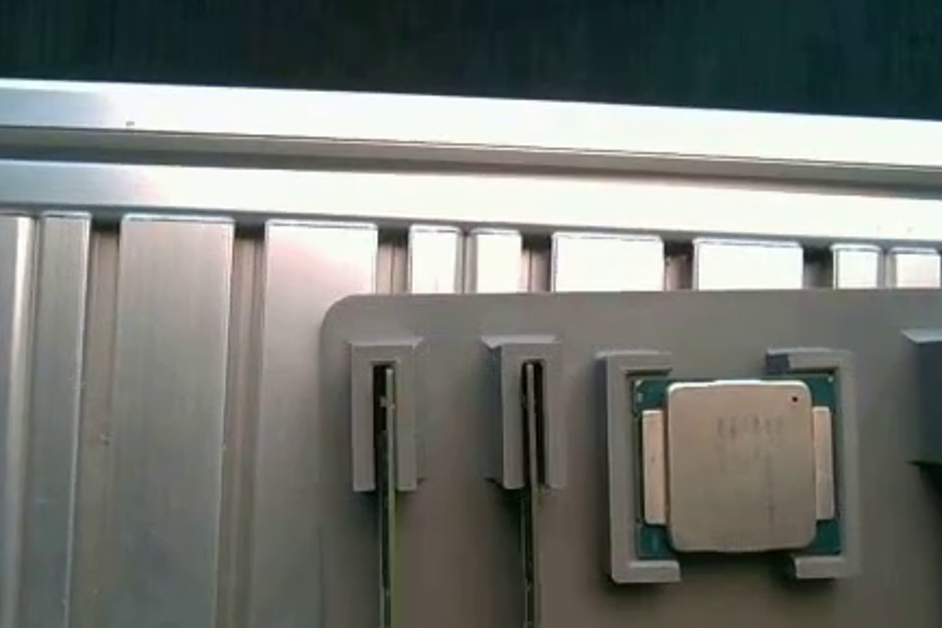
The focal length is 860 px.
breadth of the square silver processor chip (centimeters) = 3.8
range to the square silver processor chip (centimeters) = 21.5
